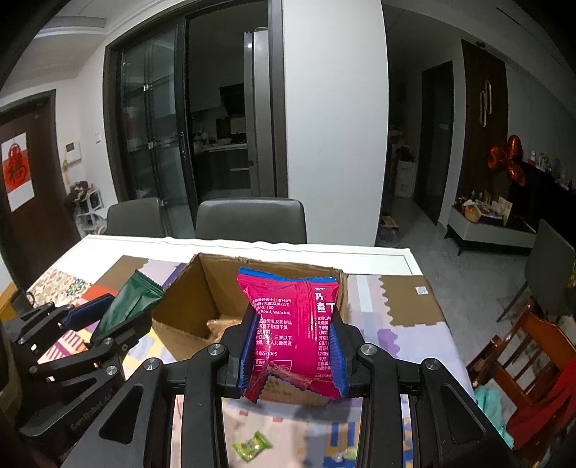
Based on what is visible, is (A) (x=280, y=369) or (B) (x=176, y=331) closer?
(A) (x=280, y=369)

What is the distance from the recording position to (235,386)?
0.060 m

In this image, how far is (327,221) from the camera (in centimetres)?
143.6

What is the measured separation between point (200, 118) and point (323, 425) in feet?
13.476

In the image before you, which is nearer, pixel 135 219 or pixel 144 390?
pixel 144 390

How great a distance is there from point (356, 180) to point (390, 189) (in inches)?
90.01

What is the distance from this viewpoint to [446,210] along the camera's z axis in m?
2.092

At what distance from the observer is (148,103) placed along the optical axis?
3.866 ft

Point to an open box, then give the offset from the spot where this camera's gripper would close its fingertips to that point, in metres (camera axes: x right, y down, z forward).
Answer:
(187,306), offset (-0.164, 0.055, 0.184)

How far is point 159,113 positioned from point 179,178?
57.3cm

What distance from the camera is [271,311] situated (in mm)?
100

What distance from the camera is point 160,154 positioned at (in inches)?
55.91

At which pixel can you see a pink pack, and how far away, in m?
(292,324), 0.095 m

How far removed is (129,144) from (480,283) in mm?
3286

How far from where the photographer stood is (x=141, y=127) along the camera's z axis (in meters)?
1.289

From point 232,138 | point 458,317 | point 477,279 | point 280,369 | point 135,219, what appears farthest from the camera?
point 232,138

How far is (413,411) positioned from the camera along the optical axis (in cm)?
5.4

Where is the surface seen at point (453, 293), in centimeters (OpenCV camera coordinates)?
(126.7, 35.9, 137.6)

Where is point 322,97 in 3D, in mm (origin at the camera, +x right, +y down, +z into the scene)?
(170, -840, 1025)
